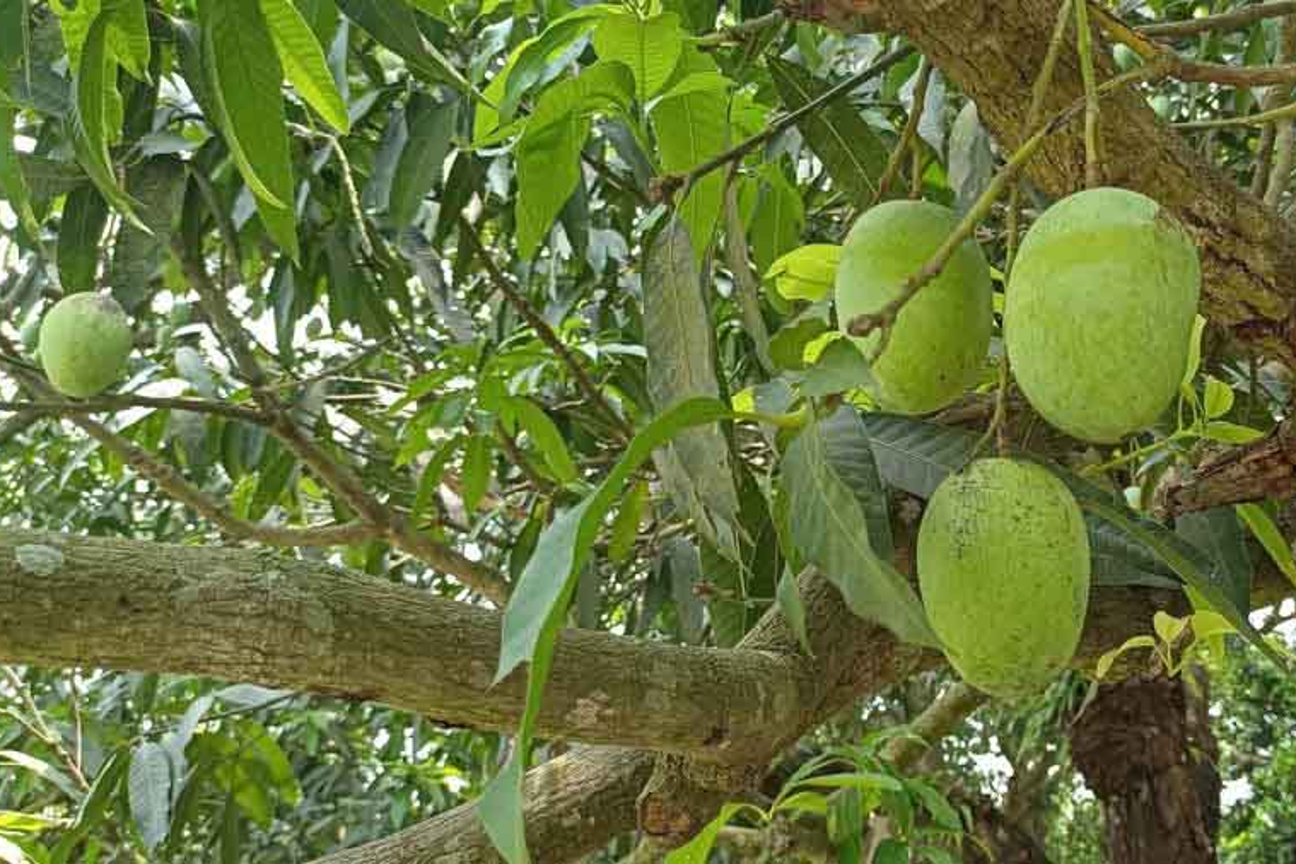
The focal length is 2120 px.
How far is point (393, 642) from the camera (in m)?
1.01
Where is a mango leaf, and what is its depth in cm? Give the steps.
Position in the image: (688, 379)
Edges: (665, 229), (729, 557)
Span in the image = √((729 - 665)² + (557 - 229)²) = 334 px
Physical span ≈ 16.3 cm
Depth = focal length · physical span / span in the image = 2120 · 16.3 / 334 = 103.5 cm
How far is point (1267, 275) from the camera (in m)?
1.06
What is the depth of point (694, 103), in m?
1.18
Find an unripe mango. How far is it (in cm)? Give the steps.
Position in the image: (1102, 311)
Edges: (1088, 437), (1115, 192)
Span in the image = √((1115 - 1088)² + (437 - 192)²) = 246 px
Physical span ≈ 10.3 cm
Depth = focal length · physical span / span in the image = 2120 · 10.3 / 246 = 88.8 cm
